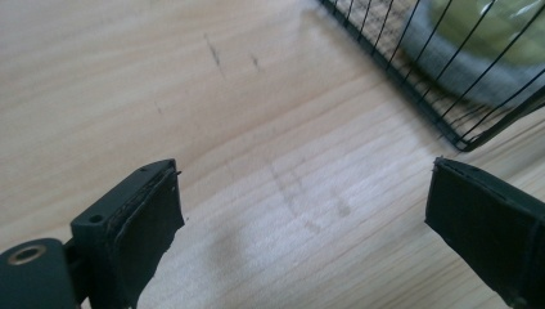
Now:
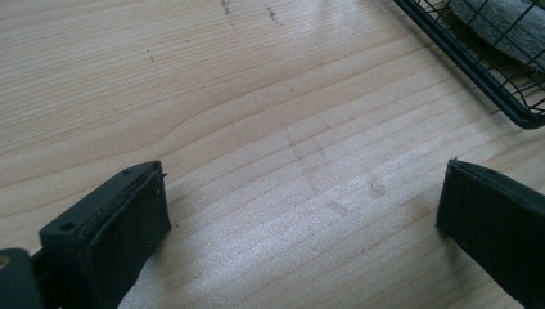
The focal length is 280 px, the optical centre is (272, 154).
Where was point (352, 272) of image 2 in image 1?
[324, 277]
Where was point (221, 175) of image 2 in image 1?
[221, 206]
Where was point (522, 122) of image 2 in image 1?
[460, 146]
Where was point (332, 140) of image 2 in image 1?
[307, 171]
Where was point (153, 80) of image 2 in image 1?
[162, 129]
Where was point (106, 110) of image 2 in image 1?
[126, 158]
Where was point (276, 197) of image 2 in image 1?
[265, 221]
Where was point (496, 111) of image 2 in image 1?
[441, 136]
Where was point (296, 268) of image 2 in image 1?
[281, 276]
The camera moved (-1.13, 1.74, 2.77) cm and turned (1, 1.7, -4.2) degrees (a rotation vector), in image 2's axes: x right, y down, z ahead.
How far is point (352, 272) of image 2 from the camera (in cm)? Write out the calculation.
Match in image 1: (324, 277)
Lens distortion: small
Corrected for the turn = (324, 277) rotated by (-1, -1.7, 4.2) degrees = (307, 285)
Shift in x = 307 - 352 = -45 px
Pixels from centre = 307 - 272 = 35 px
Depth = (focal length * move right - pixels from centre * move ahead) / shift = (280 * (-1.13) - 35 * 2.77) / (-45) = (-316.4 - 96.95) / (-45) = -413.35 / (-45) = 9.2 cm
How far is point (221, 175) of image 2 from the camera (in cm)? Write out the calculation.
Match in image 1: (221, 206)
Lens distortion: small
Corrected for the turn = (221, 206) rotated by (-1, -1.7, 4.2) degrees = (208, 207)
Shift in y = 207 - 175 = 32 px
Pixels from centre = 207 - 154 = 53 px
Depth = (focal length * move down - pixels from centre * move ahead) / shift = (280 * 1.74 - 53 * 2.77) / 32 = (487.2 - 146.81) / 32 = 340.39 / 32 = 10.6 cm
